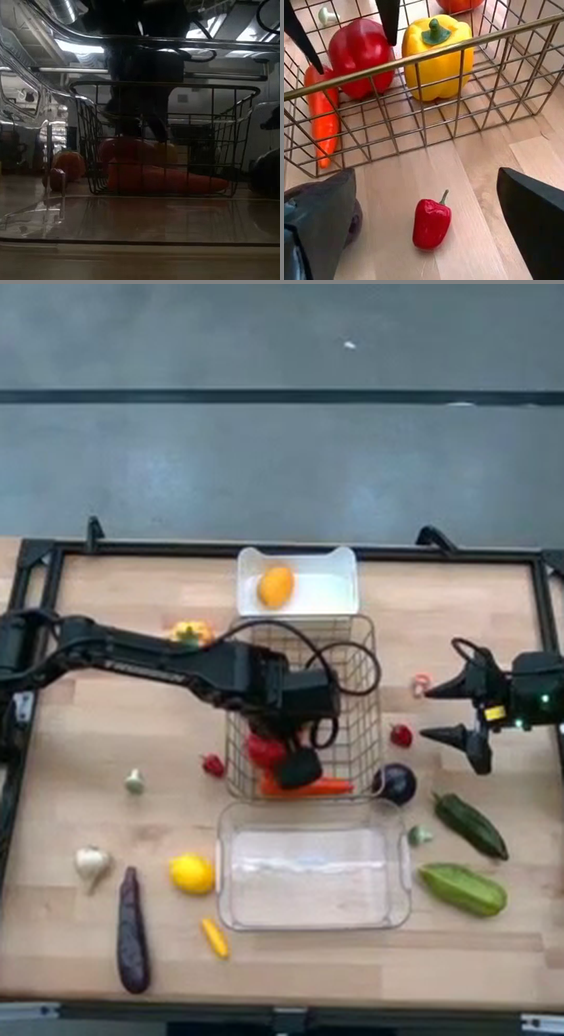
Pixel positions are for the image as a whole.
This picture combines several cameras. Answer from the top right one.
- my fingertips and the small red pepper seen at (431, 222): how far apart in cm?
- Approximately 8.5 cm.
